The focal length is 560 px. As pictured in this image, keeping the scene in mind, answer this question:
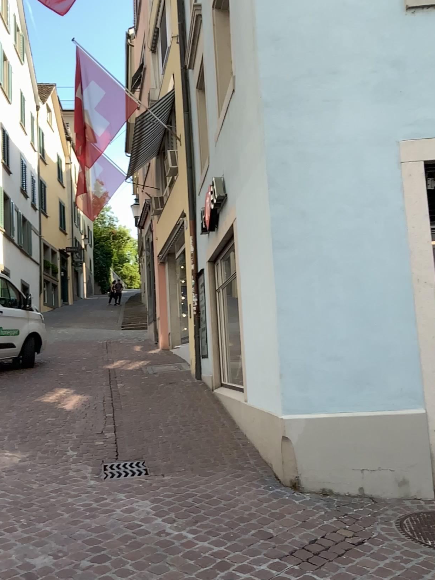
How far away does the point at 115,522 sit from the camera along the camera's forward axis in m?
3.43

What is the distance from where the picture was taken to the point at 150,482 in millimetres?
4169

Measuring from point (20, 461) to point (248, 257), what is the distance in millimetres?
2607

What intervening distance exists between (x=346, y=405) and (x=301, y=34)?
2.93 m

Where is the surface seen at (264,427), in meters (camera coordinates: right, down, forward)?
(0.39, 1.15, 4.71)

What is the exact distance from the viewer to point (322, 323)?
4218mm

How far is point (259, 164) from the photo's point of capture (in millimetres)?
4469

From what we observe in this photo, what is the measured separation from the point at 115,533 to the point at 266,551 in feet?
2.92

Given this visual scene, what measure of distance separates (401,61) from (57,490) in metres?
4.15

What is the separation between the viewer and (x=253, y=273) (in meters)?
4.80

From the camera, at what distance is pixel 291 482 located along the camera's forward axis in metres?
4.18

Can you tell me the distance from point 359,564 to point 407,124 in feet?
10.4

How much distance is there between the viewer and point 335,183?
434 cm

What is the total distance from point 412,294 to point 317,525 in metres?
1.81

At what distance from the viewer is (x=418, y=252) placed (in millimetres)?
4222

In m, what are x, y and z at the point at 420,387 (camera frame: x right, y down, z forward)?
(1.49, 0.72, 4.12)

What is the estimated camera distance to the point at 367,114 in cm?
438

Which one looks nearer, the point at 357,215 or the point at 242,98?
the point at 357,215

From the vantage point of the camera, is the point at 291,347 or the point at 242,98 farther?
the point at 242,98

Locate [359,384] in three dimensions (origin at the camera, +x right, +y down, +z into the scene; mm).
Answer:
(1051, 700, 4154)
